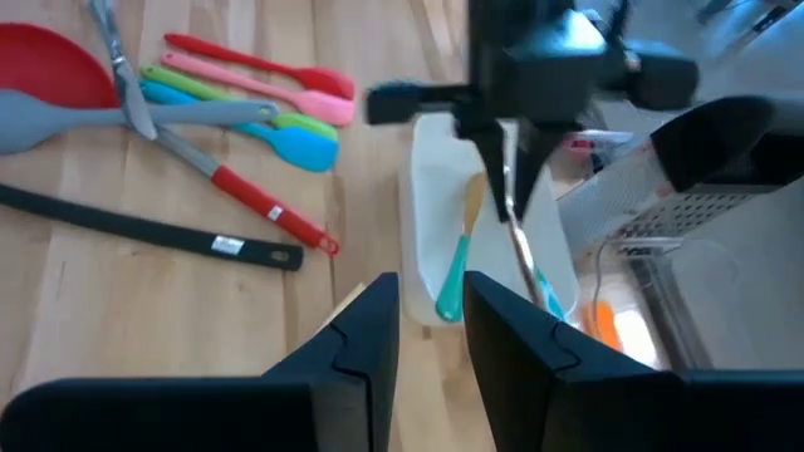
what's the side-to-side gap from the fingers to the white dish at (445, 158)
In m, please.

0.038 m right

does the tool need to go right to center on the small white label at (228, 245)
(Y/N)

N

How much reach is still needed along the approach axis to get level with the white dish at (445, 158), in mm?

342 mm

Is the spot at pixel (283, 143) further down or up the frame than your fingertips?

up

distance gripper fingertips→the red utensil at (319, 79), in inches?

16.2 in

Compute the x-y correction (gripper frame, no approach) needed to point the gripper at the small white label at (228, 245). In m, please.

0.160 m left / 0.087 m down

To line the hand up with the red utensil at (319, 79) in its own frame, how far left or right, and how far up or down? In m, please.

0.102 m left / 0.045 m up

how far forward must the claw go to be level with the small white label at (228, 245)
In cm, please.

22.8 cm

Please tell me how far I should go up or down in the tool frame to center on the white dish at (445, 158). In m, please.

0.034 m down

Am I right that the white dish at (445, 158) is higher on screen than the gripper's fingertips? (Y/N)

Y

